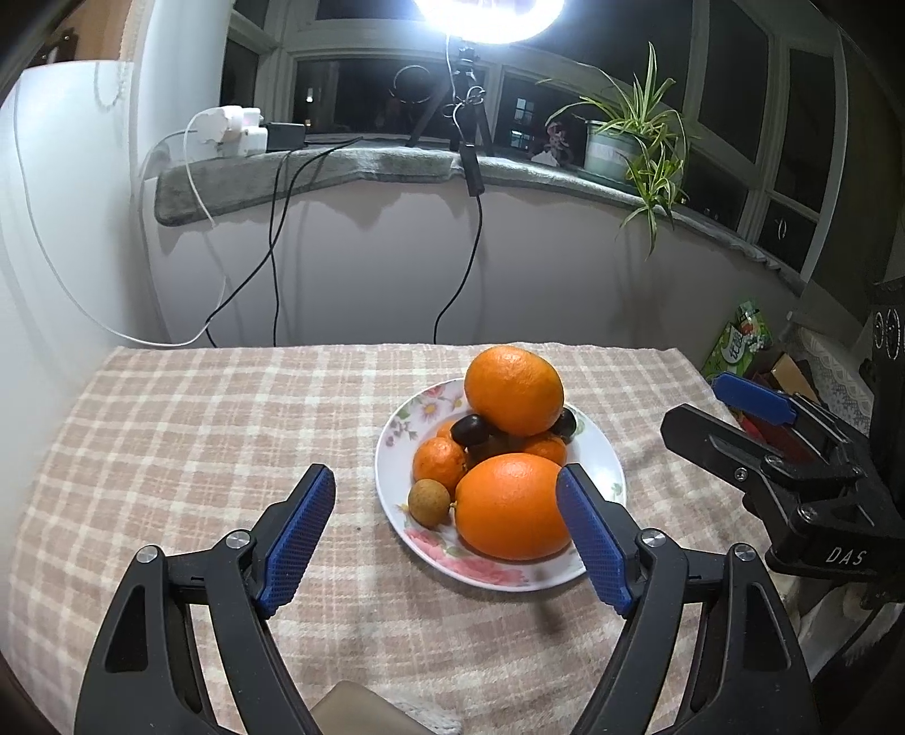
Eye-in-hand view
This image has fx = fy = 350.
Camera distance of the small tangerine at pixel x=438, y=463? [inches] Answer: About 8.4 inches.
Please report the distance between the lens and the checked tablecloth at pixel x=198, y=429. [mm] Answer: About 242 millimetres.
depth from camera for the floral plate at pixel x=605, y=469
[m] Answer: About 0.238 metres.
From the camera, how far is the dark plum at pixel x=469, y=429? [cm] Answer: About 22.9 centimetres.
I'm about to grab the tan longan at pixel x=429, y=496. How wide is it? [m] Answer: About 0.025 metres.
